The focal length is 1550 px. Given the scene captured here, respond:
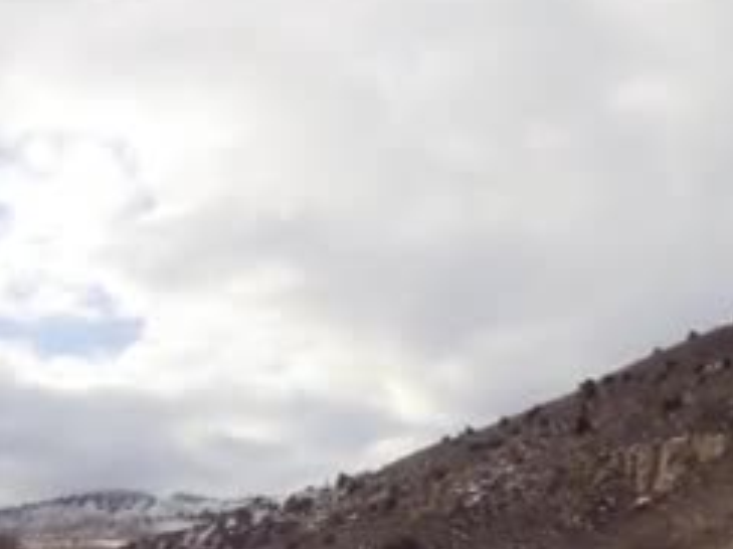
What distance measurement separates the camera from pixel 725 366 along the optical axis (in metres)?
65.6

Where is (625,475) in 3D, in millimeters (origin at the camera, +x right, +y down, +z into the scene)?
(10401, 8058, 62172)

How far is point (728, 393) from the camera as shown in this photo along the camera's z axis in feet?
198

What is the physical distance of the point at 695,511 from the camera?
157 ft

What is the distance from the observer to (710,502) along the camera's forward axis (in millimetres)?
47876

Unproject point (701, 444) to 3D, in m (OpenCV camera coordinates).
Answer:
(12.17, 6.21, 56.46)

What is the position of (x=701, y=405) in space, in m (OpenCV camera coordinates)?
(13.41, 5.27, 62.20)

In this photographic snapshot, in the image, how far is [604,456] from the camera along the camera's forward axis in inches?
2616

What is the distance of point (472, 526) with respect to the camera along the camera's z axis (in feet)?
249

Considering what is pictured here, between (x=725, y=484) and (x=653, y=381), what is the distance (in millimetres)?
25060

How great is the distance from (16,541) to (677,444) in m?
34.2

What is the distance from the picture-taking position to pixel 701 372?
223ft

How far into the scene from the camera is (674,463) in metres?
57.7

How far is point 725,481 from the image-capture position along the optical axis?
163 ft
